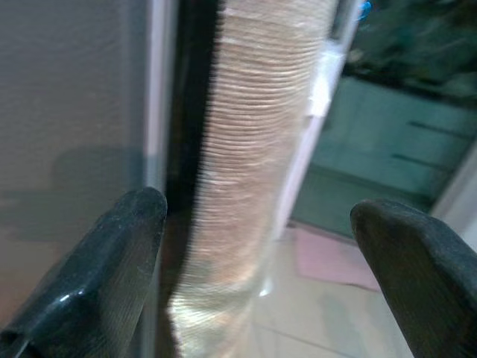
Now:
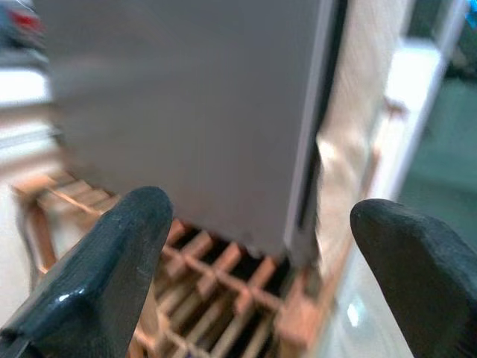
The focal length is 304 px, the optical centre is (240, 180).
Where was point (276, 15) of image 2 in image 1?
out of view
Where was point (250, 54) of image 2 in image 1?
out of view
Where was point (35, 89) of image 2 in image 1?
out of view
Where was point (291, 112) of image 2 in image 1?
hidden
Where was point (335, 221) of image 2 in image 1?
out of view
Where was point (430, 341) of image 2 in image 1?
on the gripper
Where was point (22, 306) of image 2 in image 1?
on the gripper
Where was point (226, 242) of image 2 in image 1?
out of view
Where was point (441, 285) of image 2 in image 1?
on the gripper
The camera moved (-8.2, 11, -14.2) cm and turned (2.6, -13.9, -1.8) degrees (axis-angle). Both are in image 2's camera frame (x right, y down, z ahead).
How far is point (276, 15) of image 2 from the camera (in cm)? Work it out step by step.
In image 1: out of view, so can't triangulate
Depth by eye ≈ 25.0 cm
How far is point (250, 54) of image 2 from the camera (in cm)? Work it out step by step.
In image 1: out of view, so can't triangulate
Depth by eye ≈ 27.6 cm
